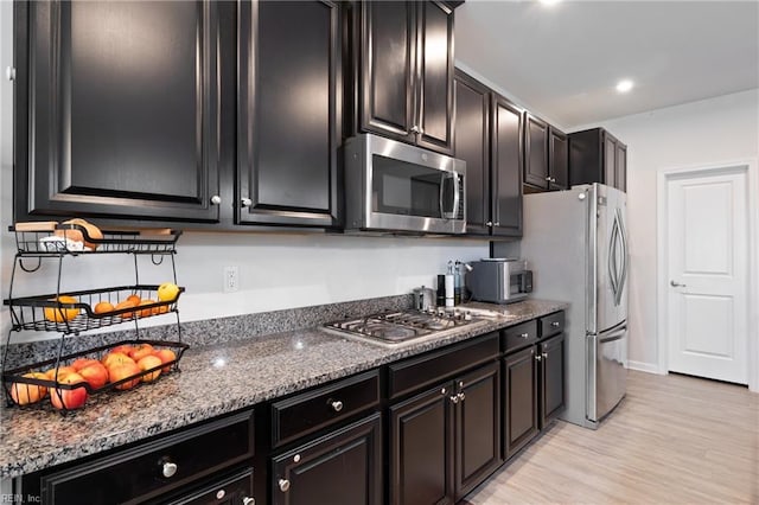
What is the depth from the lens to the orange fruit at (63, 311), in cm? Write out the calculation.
Opposite edges: (43, 310), (79, 310)
Physical size parallel to the image plane: about 9.4 cm
Size in the image = 79 - 43 = 36 px
Focal length: about 380 px
Depth = focal length * physical size / size in the image = 380 * 9.4 / 36 = 99.2 cm
